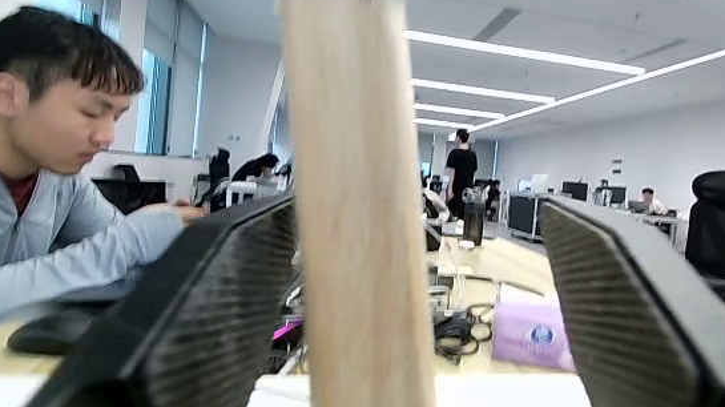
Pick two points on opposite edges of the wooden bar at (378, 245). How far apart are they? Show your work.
True size ≈ 2.0 cm
Edges: (304, 251), (422, 242)
Size in pixels = sqrt((422 - 304)^2 + (251 - 242)^2) = 118 px
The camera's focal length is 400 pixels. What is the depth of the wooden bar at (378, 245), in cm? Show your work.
Depth = focal length * true size / size in pixels = 400 * 2.0 / 118 = 6.8 cm
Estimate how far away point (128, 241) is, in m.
0.61
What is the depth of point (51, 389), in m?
0.04
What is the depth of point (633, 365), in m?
0.06
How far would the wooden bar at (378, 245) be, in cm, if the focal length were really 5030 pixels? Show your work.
Depth = focal length * true size / size in pixels = 5030 * 2.0 / 118 = 85.3 cm
